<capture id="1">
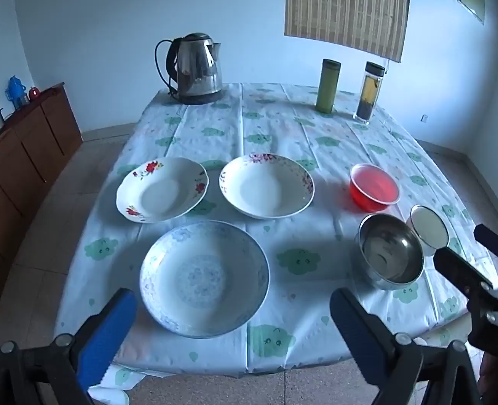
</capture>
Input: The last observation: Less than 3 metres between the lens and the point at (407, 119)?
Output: yes
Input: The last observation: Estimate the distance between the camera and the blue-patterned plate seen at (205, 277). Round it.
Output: 0.31 metres
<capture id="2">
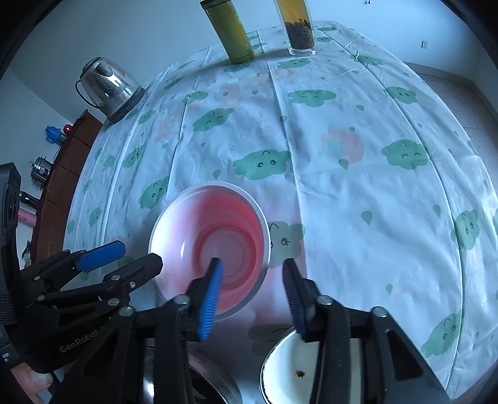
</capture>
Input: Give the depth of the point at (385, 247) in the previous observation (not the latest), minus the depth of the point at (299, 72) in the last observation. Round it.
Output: 0.07 metres
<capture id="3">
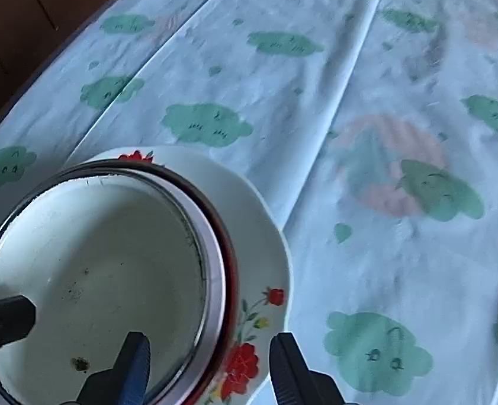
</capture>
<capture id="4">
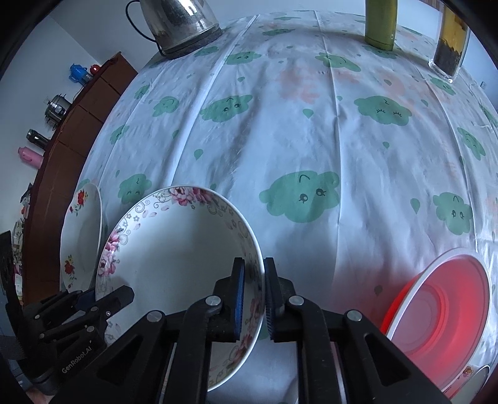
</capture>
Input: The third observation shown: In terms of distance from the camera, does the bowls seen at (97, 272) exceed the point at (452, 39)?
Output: no
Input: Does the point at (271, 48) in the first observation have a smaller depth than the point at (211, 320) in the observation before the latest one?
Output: no
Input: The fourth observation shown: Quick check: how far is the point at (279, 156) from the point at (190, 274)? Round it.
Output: 0.13 metres
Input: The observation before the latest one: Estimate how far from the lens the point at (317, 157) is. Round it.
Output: 0.25 metres
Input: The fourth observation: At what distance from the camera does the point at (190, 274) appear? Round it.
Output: 0.15 metres
